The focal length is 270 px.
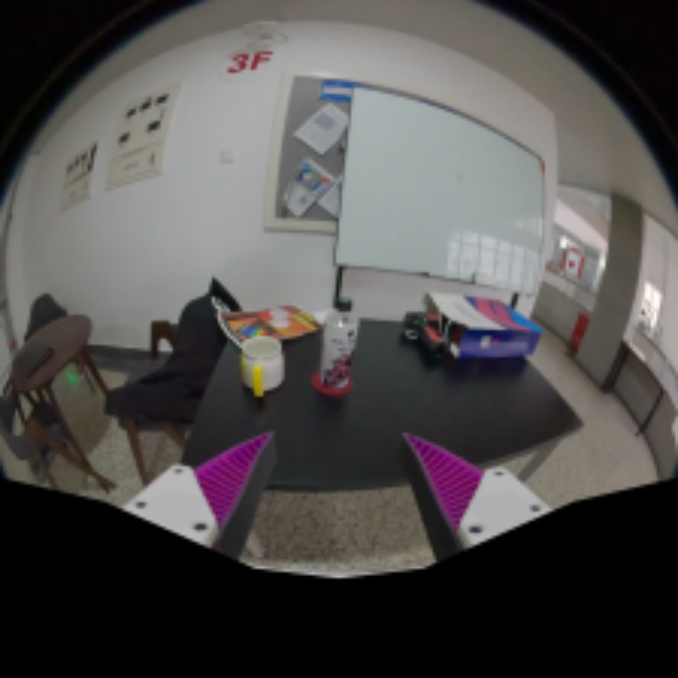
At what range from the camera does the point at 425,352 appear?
0.75 metres

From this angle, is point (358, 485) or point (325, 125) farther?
point (325, 125)

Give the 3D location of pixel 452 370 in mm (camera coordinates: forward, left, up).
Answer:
(681, -311, -90)

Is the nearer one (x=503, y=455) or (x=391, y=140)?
(x=503, y=455)

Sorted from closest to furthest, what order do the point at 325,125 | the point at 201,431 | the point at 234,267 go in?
the point at 201,431 → the point at 325,125 → the point at 234,267

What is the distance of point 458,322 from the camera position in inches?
29.32

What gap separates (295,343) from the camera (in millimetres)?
712

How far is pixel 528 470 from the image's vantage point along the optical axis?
0.62m

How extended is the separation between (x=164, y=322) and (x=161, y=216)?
76.3cm

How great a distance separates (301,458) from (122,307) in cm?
194.0

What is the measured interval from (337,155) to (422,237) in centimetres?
68.0

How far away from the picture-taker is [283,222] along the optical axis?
1358 millimetres

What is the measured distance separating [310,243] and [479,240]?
92.9cm

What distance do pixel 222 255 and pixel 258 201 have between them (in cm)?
39.1

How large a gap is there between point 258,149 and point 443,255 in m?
1.15

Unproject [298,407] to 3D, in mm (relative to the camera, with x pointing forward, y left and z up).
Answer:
(503, 81, -135)

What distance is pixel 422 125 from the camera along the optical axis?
871mm

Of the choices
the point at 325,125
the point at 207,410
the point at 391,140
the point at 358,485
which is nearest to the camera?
the point at 358,485

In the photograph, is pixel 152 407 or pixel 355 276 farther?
pixel 355 276

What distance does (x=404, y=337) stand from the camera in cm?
81.9

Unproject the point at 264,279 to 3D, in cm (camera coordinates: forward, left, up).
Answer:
(152.9, 45.0, 35.1)

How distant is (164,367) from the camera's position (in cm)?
71.4

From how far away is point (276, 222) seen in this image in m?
1.35
